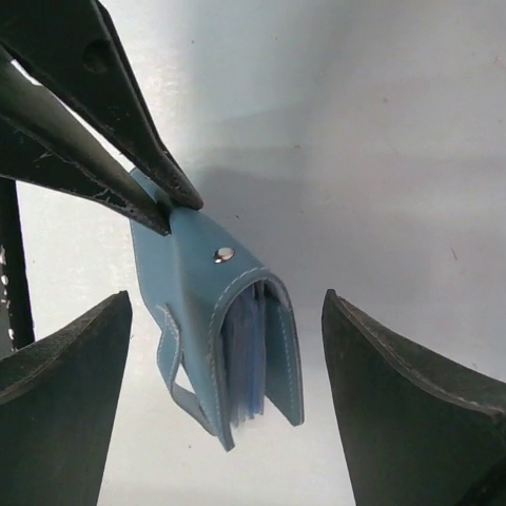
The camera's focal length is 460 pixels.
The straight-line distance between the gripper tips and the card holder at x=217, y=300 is 2.0cm.
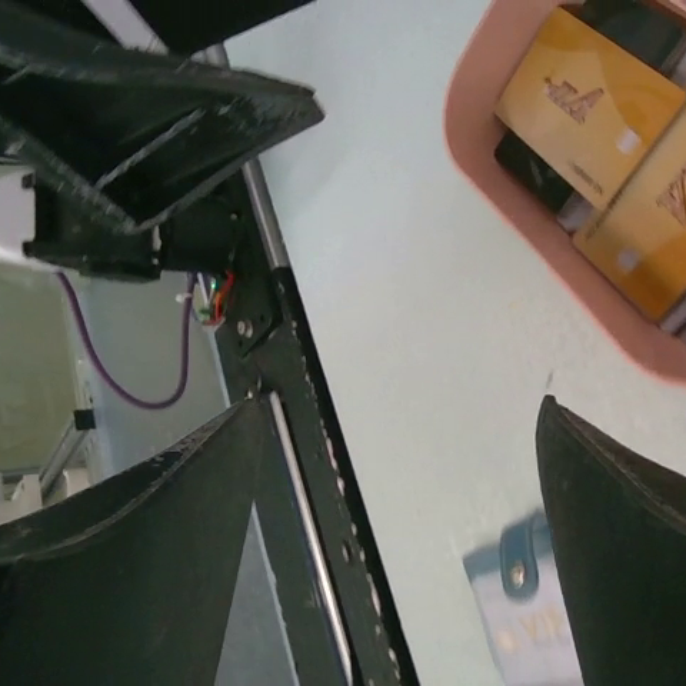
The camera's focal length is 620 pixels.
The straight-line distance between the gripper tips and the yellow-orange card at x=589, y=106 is 18.2cm.
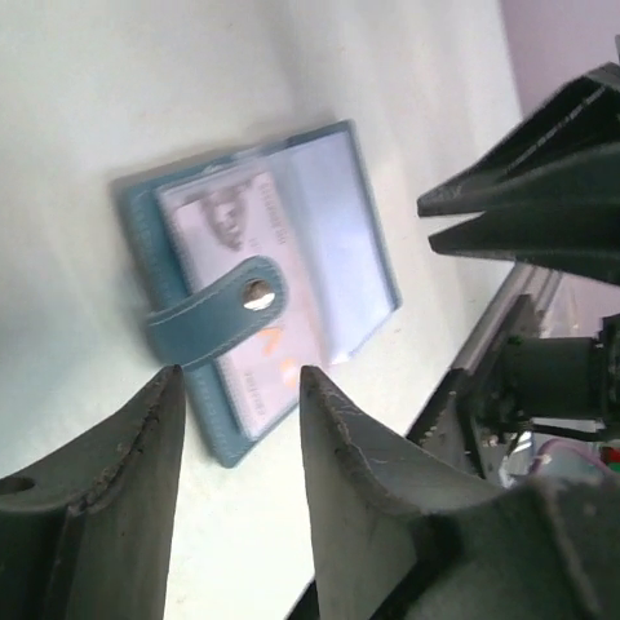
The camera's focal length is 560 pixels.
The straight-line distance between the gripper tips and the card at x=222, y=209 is 7.4cm.
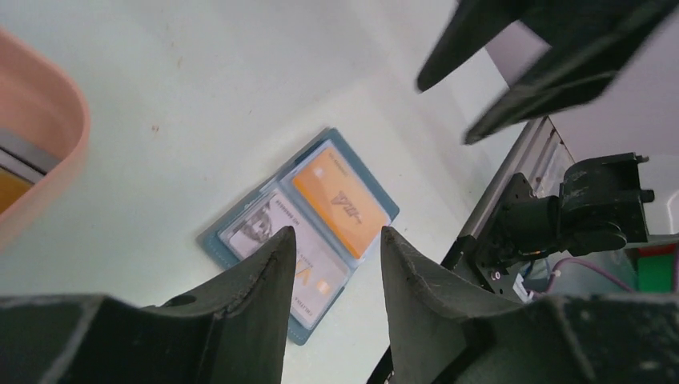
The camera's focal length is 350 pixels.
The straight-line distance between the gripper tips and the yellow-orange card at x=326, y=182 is 13.9cm.
